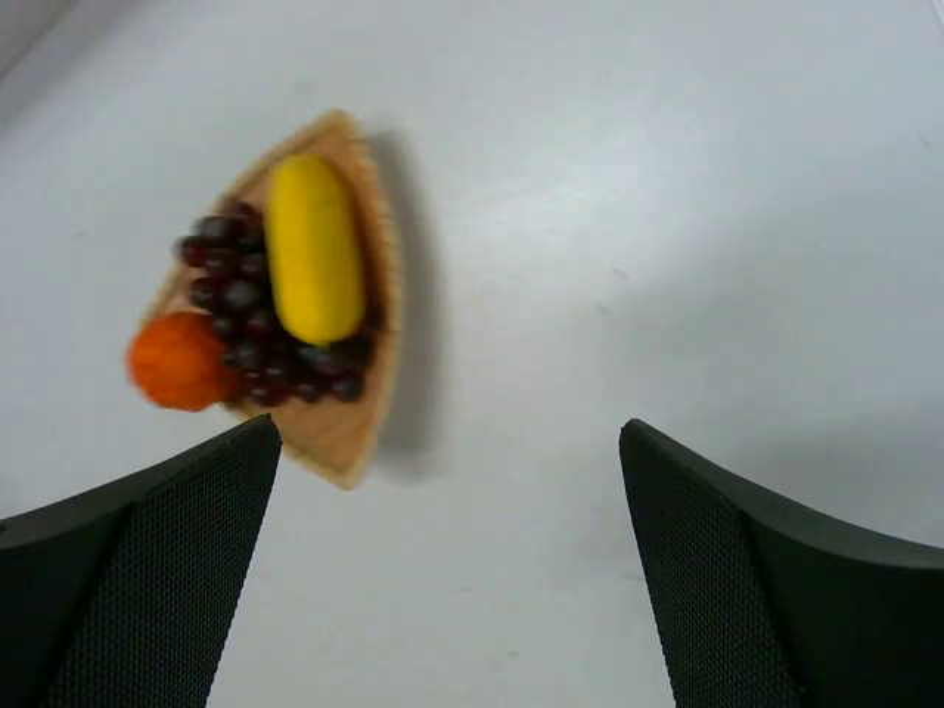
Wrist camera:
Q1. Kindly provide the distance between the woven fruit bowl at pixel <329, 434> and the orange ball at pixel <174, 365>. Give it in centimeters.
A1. 10.4 centimeters.

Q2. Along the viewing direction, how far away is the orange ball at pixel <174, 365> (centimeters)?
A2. 35.6 centimeters.

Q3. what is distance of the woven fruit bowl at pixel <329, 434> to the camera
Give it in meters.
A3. 0.370 meters.

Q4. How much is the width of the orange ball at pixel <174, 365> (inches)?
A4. 2.4 inches.

